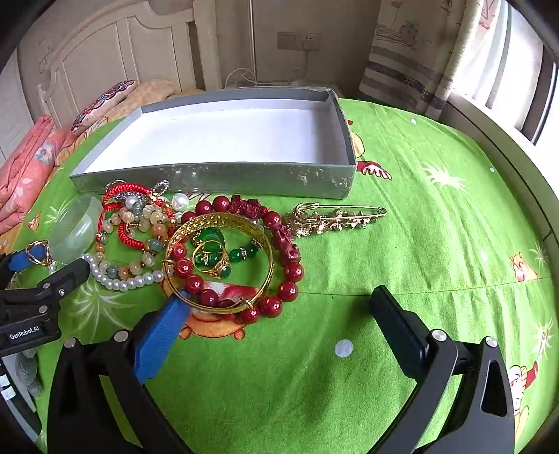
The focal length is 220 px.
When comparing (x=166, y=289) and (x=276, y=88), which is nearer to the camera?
(x=166, y=289)

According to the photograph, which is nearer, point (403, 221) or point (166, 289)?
point (166, 289)

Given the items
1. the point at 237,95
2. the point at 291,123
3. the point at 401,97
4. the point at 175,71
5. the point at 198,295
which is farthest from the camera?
the point at 175,71

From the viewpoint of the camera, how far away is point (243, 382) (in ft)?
0.283

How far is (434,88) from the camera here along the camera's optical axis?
0.313 metres

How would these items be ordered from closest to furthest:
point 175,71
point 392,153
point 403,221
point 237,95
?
point 403,221 < point 392,153 < point 237,95 < point 175,71

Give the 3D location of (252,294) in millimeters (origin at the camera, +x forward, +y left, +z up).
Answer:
(114, 16, -35)

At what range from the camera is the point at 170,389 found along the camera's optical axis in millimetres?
80

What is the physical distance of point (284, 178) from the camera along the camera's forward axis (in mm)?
142

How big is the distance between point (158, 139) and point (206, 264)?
0.198 meters

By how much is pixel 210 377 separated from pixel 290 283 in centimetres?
6.7

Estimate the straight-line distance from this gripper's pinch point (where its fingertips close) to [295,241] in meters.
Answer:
0.032

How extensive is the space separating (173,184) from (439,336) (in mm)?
192

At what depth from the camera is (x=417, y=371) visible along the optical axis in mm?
54

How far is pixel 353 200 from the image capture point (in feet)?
0.506

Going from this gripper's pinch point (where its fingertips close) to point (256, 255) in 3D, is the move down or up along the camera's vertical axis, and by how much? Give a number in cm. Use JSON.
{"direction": "up", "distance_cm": 2.2}

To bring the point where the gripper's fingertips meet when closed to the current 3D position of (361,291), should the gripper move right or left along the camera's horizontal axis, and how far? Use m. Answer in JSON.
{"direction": "right", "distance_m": 0.044}

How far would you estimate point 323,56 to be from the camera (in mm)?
683

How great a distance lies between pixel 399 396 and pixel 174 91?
1151mm

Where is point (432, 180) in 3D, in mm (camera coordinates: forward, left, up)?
(172, -151, 51)

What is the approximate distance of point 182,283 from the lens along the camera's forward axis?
4.31 inches

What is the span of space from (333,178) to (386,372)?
0.123 meters

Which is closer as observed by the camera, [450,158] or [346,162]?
[346,162]

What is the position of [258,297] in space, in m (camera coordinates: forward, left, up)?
(0.108, 0.012, -0.034)

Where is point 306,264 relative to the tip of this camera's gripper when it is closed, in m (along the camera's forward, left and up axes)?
(-0.005, -0.013, 0.017)

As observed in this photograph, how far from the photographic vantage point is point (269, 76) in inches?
30.52

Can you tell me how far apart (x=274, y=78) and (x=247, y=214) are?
93.6 cm
